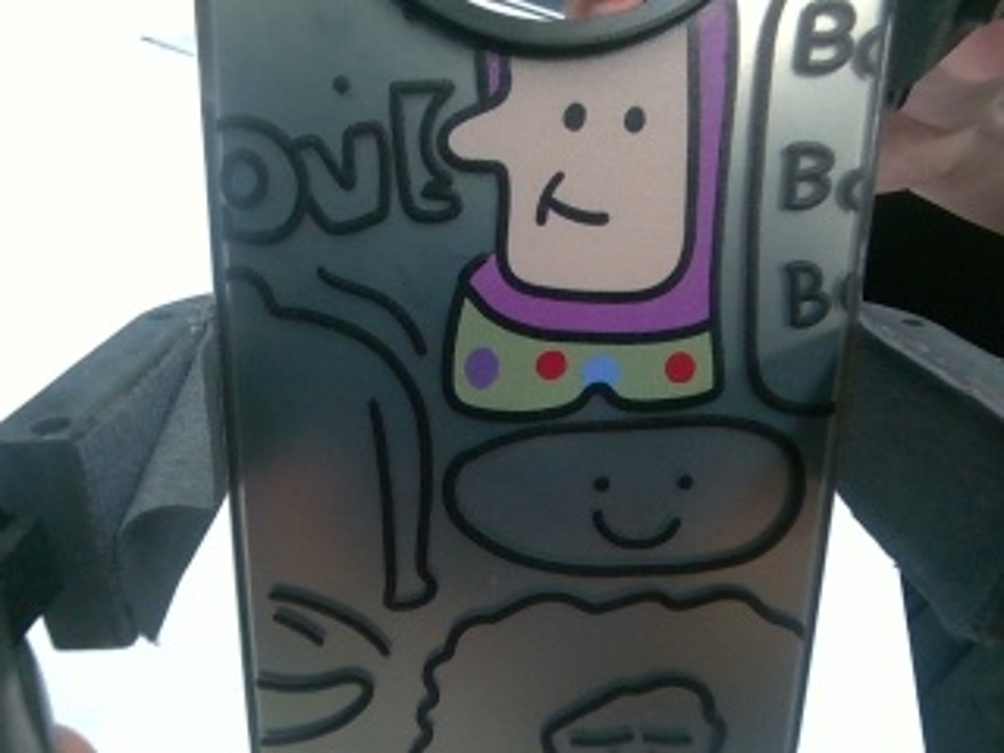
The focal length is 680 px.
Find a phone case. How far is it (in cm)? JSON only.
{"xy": [534, 390], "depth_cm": 7.8}
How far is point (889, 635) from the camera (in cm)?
19.1
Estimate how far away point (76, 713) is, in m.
0.139
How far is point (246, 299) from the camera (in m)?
0.076
